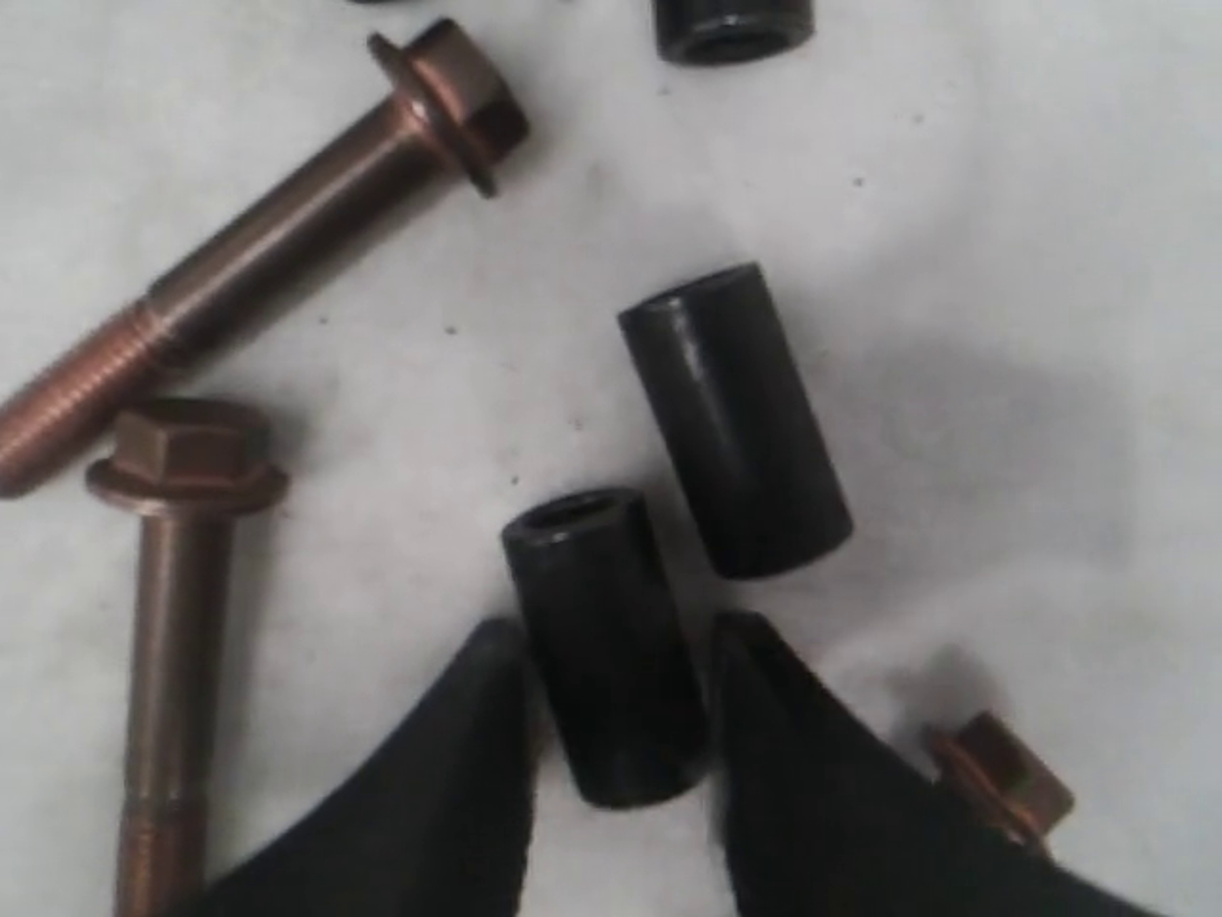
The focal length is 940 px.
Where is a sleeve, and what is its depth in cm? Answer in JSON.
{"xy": [594, 660], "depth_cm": 10.4}
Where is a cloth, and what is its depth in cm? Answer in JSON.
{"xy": [993, 289], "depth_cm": 12.3}
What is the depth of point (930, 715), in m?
0.129
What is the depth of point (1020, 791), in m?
0.114
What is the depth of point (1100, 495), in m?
0.128
